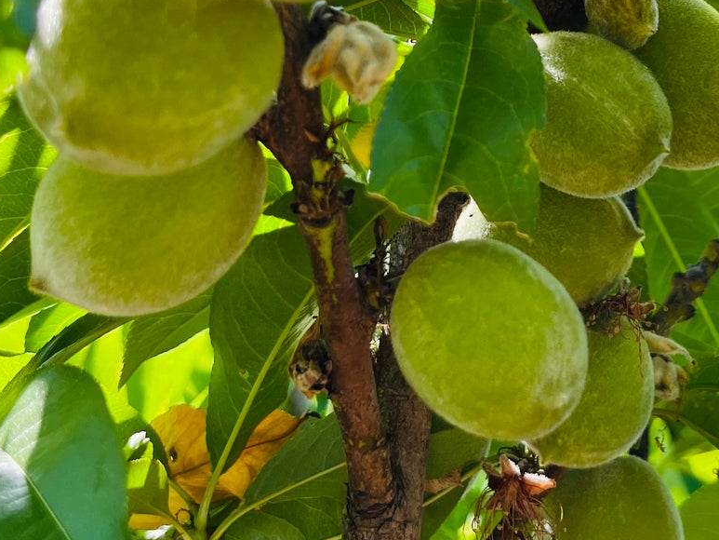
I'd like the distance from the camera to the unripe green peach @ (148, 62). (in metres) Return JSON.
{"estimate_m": 0.267}
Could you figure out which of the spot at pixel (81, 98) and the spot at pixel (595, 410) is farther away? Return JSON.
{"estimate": "spot at pixel (595, 410)"}
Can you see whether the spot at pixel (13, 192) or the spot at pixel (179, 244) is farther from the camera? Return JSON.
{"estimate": "spot at pixel (13, 192)"}
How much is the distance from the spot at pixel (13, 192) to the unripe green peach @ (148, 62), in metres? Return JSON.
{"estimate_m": 0.097}
